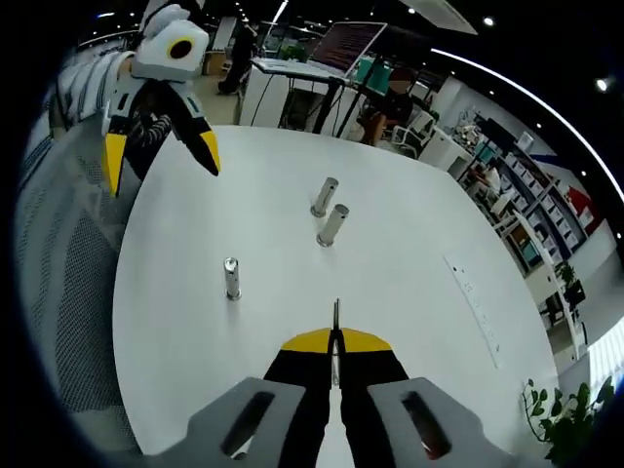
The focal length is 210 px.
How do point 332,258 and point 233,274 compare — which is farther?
point 332,258

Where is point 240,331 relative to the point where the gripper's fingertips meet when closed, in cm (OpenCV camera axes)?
(-9.0, 3.2, 5.8)

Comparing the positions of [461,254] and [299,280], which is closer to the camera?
[299,280]

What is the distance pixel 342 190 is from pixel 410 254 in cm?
18.0

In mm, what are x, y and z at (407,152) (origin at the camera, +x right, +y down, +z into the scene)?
(1433, -1506, 3196)

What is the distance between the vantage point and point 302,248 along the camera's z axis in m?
0.28

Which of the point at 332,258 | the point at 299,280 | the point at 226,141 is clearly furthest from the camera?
the point at 226,141

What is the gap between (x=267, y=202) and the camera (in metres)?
0.31

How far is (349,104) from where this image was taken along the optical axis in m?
1.72

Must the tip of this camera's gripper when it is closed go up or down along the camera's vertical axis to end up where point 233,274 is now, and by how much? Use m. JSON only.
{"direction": "up", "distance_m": 0.031}

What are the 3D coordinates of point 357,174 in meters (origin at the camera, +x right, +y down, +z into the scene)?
(0.077, -0.154, 0.471)

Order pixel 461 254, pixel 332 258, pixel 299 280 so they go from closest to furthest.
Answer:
pixel 299 280, pixel 332 258, pixel 461 254

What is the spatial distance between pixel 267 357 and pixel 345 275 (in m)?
0.15

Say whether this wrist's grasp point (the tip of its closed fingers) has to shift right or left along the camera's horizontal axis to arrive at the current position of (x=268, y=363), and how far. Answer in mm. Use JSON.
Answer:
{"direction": "left", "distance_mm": 60}

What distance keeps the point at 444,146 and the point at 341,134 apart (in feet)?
6.42

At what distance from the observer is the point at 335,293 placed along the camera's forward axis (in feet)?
0.83

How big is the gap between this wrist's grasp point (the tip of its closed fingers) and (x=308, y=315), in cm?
10.3

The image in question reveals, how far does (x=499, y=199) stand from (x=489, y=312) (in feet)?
13.02

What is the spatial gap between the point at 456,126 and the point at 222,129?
5.87 metres

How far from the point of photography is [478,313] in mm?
328

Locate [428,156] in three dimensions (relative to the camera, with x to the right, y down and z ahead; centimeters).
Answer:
(173.5, -138.0, 296.8)

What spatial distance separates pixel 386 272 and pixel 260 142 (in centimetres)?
38.0

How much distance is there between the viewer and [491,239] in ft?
2.03

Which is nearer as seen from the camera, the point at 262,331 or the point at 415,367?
the point at 262,331

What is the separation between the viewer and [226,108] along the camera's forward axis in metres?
2.14

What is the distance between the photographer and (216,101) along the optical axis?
222.6cm

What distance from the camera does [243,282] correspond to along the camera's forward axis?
219mm
